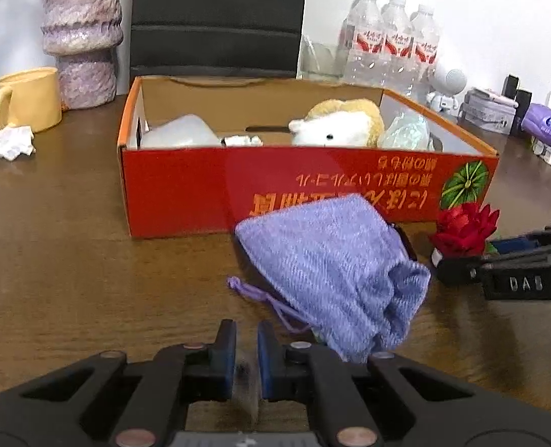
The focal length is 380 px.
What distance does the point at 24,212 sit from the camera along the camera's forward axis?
0.897ft

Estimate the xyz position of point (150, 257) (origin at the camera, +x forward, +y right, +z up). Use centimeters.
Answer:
(24.8, -8.5, -2.3)

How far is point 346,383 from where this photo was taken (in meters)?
0.08

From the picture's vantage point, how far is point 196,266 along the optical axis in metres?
0.25

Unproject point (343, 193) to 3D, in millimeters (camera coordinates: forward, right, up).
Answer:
(284, 52, 23)

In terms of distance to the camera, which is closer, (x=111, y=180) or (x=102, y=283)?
(x=102, y=283)

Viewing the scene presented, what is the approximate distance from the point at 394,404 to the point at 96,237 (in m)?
0.25

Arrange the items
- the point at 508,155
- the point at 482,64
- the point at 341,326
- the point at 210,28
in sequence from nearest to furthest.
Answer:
the point at 341,326 < the point at 210,28 < the point at 508,155 < the point at 482,64

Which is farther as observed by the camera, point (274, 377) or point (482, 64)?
point (482, 64)

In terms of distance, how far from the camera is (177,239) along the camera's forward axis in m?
0.27

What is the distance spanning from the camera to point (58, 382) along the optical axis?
7.2 cm

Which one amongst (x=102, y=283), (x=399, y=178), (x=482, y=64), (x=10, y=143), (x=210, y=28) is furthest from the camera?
(x=482, y=64)

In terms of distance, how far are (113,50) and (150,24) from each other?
0.12m

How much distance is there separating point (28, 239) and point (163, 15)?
1.287 ft

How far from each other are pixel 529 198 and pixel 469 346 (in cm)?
34.2

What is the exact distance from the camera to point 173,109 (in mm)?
430

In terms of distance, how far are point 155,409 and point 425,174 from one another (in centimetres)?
28.5

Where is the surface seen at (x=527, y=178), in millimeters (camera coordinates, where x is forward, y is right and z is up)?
(505, 404, 74)

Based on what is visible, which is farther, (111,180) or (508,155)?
(508,155)

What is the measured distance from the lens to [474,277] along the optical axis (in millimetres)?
226

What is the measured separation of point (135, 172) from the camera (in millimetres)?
228

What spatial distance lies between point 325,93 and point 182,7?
0.805 ft

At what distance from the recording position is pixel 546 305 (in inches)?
9.85
